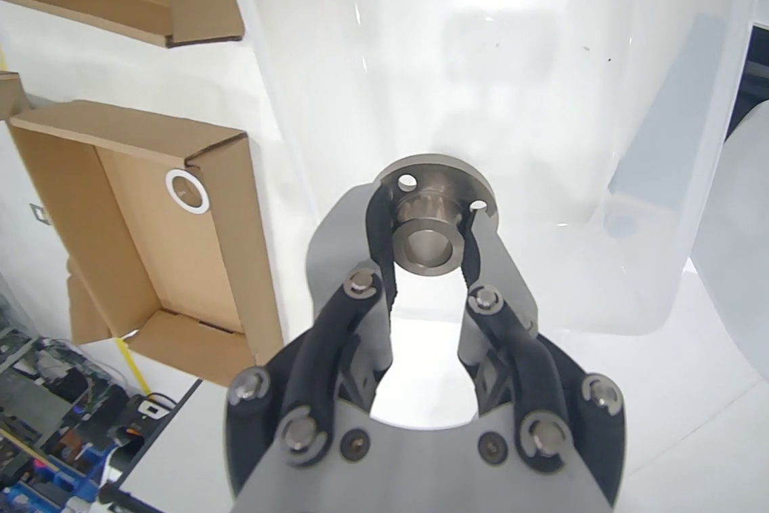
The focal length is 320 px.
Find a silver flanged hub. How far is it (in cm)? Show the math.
Location: (434, 191)
Endpoints: (429, 154), (453, 269)
Span in the image = √((453 - 429)² + (269 - 154)²) = 117 px
Actual span ≈ 4.7 cm
Distance from the camera = focal length × actual span / span in the image = 320 × 4.7 / 117 = 12.9 cm
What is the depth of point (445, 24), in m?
0.206
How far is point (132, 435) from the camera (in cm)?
246.8
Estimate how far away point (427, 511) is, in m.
0.050
